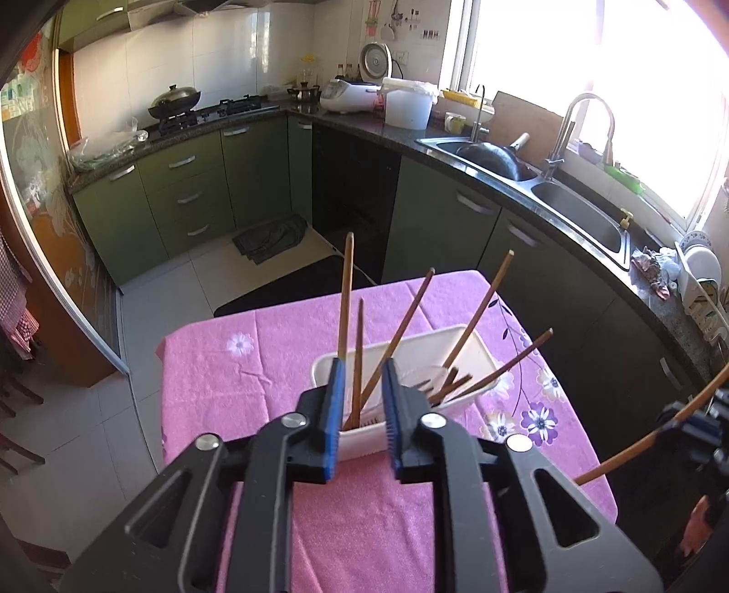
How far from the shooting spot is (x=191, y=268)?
1.47 m

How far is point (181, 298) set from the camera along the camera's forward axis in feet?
4.33

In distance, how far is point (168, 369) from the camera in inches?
13.09

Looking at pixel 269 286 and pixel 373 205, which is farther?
pixel 269 286

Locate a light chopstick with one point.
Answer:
[345, 292]

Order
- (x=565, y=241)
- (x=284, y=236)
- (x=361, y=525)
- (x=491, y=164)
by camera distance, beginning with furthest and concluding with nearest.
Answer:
(x=284, y=236), (x=491, y=164), (x=565, y=241), (x=361, y=525)

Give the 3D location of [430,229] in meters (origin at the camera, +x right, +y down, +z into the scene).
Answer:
(0.239, -0.243, 0.934)

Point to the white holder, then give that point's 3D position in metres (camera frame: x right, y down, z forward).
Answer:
(474, 340), at (0.099, 0.036, 0.229)

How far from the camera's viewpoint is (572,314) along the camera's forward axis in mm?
612

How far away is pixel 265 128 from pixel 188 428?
4.977 feet

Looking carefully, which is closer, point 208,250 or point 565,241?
point 565,241

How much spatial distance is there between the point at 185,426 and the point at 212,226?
1492 mm

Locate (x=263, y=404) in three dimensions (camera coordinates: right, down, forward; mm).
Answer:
(-125, 134, 325)

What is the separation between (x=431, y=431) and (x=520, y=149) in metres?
1.17

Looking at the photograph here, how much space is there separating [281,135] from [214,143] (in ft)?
1.30

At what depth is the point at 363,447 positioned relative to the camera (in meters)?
0.24

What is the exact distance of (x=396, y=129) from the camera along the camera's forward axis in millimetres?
984

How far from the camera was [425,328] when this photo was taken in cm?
42.8

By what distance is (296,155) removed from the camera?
1415 mm
